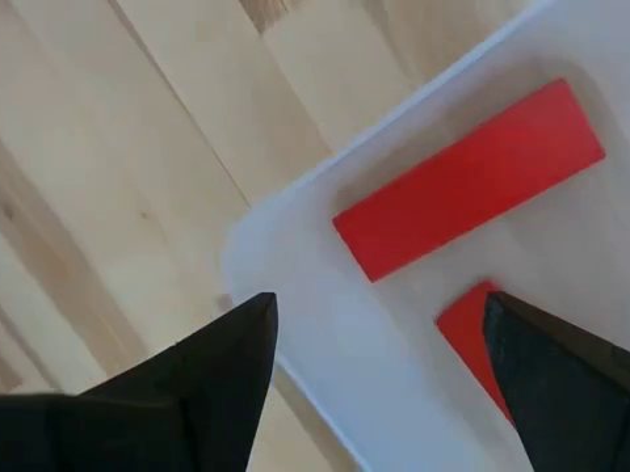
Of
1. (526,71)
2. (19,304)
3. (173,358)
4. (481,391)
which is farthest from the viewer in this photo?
(19,304)

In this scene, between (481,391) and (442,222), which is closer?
(442,222)

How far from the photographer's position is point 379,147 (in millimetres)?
164

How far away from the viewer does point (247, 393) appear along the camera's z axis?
0.084 metres

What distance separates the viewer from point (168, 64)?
0.179 m

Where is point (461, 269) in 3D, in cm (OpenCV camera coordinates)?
(5.9, 1.3, 16.7)

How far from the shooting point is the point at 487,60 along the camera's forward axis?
144mm

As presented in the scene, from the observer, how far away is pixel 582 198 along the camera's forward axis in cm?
14.7

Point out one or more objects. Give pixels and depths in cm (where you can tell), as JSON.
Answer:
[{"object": "red bar", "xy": [469, 180], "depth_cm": 13.7}, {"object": "clear whitish bin", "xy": [600, 302]}]

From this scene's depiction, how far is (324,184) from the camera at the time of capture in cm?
17.5

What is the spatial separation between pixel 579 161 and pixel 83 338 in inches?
9.88

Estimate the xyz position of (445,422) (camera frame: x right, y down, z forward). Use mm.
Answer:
(60, 86, 190)

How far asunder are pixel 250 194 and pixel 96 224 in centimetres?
8.5

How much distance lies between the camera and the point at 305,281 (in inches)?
7.49

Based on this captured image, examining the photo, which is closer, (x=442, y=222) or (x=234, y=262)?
(x=442, y=222)

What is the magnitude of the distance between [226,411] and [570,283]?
141 mm

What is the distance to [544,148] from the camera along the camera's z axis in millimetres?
128

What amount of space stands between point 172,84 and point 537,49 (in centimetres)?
14.1
